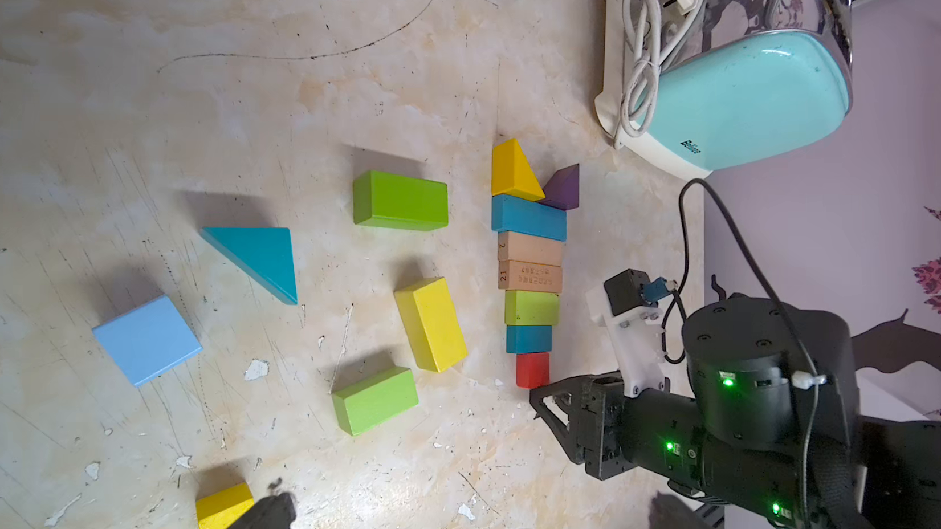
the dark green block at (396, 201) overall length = 6.6 cm
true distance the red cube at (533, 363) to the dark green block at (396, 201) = 19.1 cm
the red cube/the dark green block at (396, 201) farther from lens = the red cube
